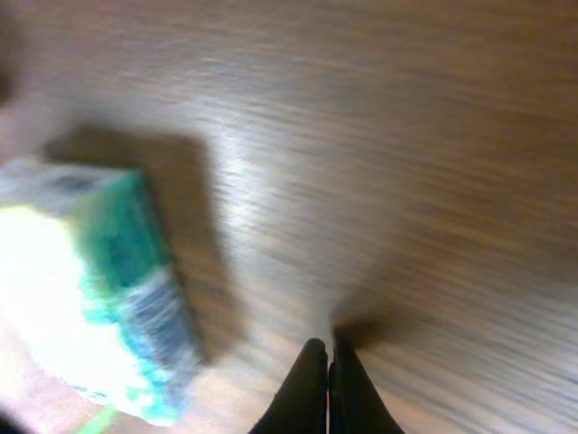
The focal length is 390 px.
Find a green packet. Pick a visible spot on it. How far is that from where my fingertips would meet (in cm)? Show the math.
Where the fingertips would meet: pixel (325, 359), depth ≈ 9.5 cm
Green packet: pixel (55, 224), depth ≈ 8.2 cm
Forward = object depth − fingertip depth = 8.2 − 9.5 = -1.3 cm
Right of the fingertips ≈ -5.7 cm
Down from the fingertips ≈ -3.3 cm
Straight-line distance = √(forward² + right² + down²) = √((-1.3)² + (-5.7)² + (-3.3)²) = 6.7 cm
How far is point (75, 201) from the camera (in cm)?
8.5
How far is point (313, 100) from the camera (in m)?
0.067
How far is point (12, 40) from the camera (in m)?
0.097
